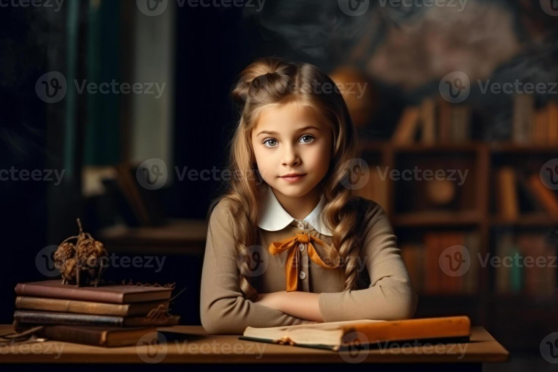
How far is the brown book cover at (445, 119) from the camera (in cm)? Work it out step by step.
Opposite edges: (444, 100), (444, 143)
True size: about 28.6 cm
Size in pixels = 143 - 100 = 43 px
Focal length: about 700 px
Depth = focal length * true size / size in pixels = 700 * 28.6 / 43 = 465.6 cm
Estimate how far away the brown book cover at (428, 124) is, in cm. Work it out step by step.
Opposite edges: (428, 98), (428, 145)
True size: about 31.7 cm
Size in pixels = 145 - 98 = 47 px
Depth = focal length * true size / size in pixels = 700 * 31.7 / 47 = 472.1 cm
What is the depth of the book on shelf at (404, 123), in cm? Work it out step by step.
Opposite edges: (413, 106), (400, 145)
True size: about 27.8 cm
Size in pixels = sqrt((413 - 400)^2 + (145 - 106)^2) = 41 px
Depth = focal length * true size / size in pixels = 700 * 27.8 / 41 = 474.6 cm
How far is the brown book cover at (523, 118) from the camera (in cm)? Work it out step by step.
Opposite edges: (523, 93), (522, 144)
True size: about 33.8 cm
Size in pixels = sqrt((523 - 522)^2 + (144 - 93)^2) = 51 px
Depth = focal length * true size / size in pixels = 700 * 33.8 / 51 = 463.9 cm
